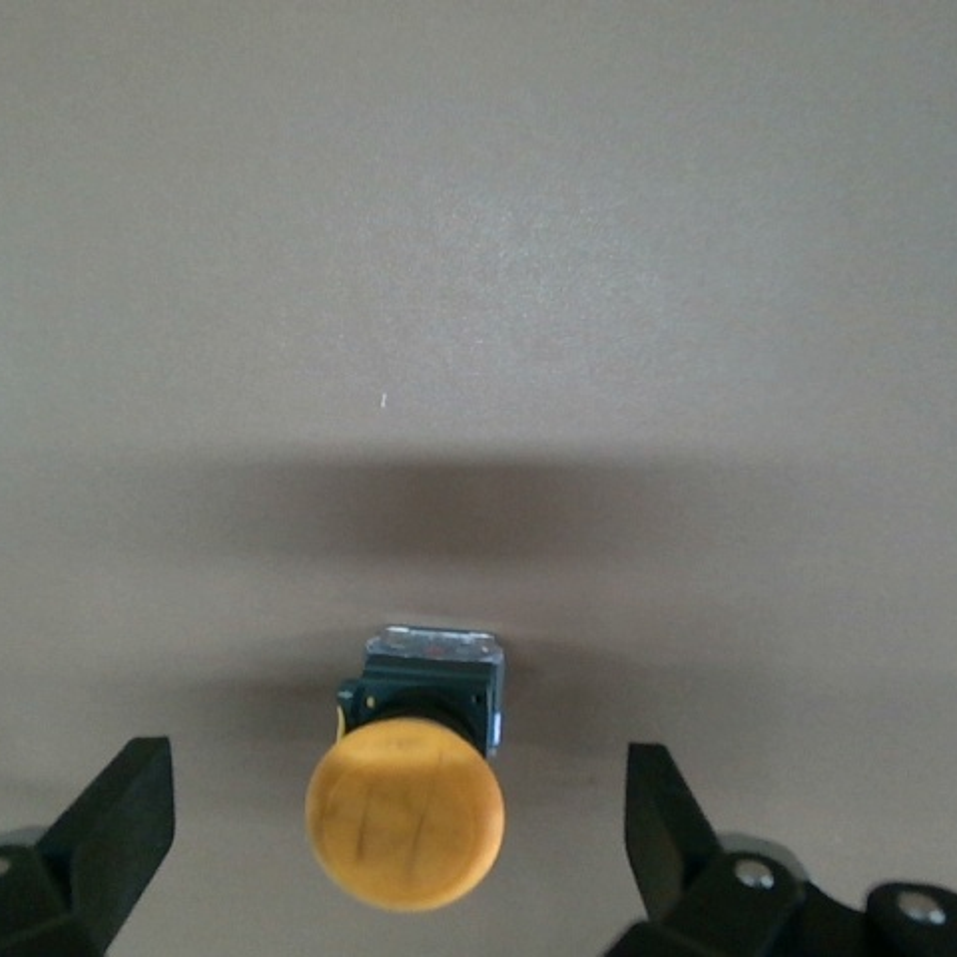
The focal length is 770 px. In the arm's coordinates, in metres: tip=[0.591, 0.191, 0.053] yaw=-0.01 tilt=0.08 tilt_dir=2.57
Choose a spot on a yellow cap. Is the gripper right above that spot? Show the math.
Yellow cap: at (405, 808)
Going straight down, the gripper lands at: (406, 762)
Gap right in the picture ≈ 0.003 m
Gap up in the picture ≈ 0.001 m
Picture right, in the arm's axes = (cos(yaw), sin(yaw)) = (cos(-0.01), sin(-0.01)) = (1.000, -0.010)
Picture up, in the arm's axes = (-sin(yaw), cos(yaw)) = (0.010, 1.000)
Move = gap right * picture right + gap up * picture up = 0.003 * (1.000, -0.010) + 0.001 * (0.010, 1.000) = (0.003, 0.001) m
Goal = tip + move = (0.591, 0.191) + (0.003, 0.001) = (0.594, 0.192) m
Distance to move = sqrt(0.003^2 + 0.001^2) = 0.003 m
Lined up (within 0.02 m)? 0.003 < 0.02, so yes
